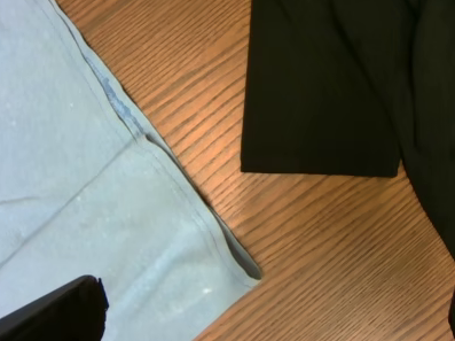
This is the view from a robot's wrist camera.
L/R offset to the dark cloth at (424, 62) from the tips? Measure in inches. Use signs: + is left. -4.9
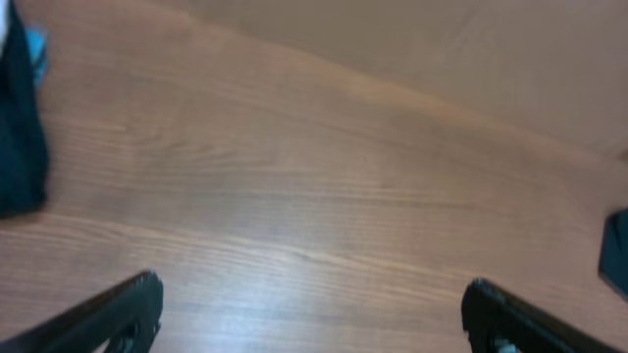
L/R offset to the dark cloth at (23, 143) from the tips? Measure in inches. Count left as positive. 10.1
